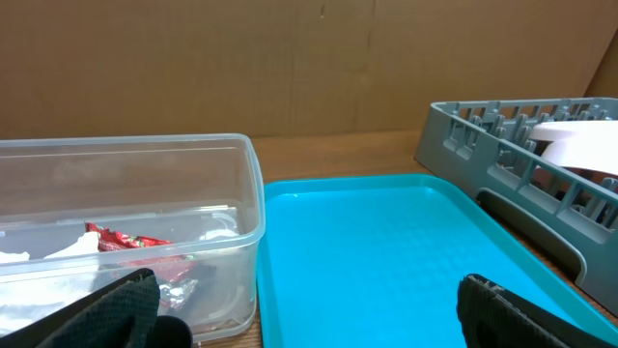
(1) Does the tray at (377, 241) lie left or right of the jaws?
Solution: Right.
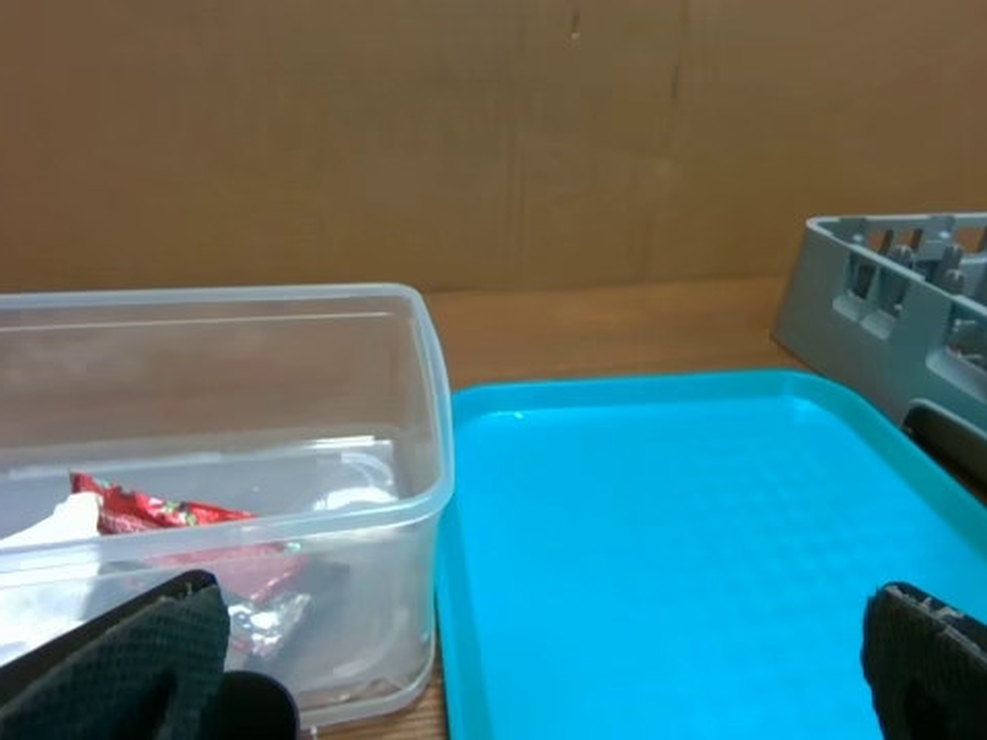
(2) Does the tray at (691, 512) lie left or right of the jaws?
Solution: Right.
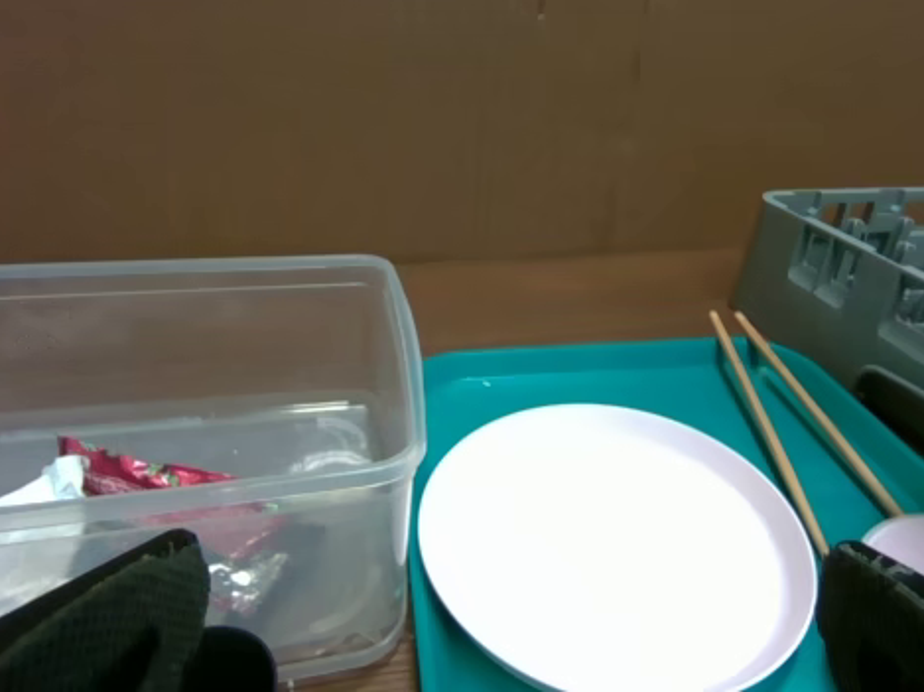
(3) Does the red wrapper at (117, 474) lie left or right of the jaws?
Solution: Left.
